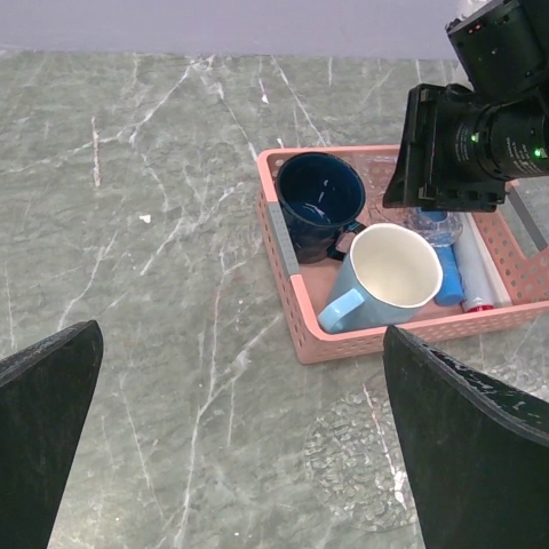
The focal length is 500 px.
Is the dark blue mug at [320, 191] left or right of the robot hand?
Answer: Right.
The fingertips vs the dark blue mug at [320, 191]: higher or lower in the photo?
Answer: Lower.
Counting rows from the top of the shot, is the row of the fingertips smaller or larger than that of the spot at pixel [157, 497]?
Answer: Smaller.
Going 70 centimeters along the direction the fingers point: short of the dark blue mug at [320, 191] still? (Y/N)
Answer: N.
